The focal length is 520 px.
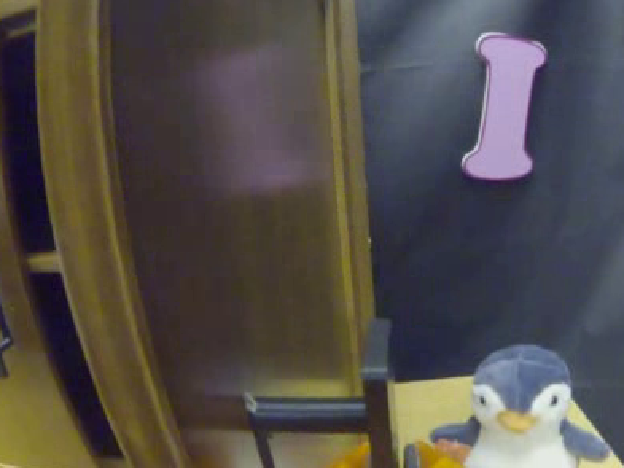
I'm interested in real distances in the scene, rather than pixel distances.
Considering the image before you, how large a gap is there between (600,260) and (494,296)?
25.4cm

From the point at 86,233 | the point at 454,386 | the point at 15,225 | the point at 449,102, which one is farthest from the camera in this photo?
the point at 449,102

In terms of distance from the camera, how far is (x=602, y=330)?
976 mm

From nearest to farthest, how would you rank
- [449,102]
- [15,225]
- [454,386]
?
[15,225] < [454,386] < [449,102]

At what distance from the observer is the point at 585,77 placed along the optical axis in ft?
2.870

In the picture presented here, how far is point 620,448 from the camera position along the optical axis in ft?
3.243

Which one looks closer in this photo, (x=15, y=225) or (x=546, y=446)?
(x=15, y=225)

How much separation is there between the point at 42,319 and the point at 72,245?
38.0cm

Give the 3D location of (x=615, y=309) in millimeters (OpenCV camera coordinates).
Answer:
(656, 186, 957)

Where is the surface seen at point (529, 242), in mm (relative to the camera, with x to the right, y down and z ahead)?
(439, 18, 966)

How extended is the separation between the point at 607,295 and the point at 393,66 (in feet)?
2.331

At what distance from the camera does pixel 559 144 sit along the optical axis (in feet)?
2.988

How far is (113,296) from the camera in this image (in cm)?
10.3

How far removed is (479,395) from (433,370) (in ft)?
2.011

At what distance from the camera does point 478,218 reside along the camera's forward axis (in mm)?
960

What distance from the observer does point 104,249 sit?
0.100m

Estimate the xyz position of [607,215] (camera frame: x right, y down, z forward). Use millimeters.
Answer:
(611, -48, 933)

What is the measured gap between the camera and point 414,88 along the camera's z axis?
0.899 meters

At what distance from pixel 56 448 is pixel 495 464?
1.552ft

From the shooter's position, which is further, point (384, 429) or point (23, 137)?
point (23, 137)

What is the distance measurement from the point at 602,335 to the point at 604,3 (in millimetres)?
829

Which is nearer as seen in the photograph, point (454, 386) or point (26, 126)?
point (26, 126)

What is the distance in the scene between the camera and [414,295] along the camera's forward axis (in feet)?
3.326
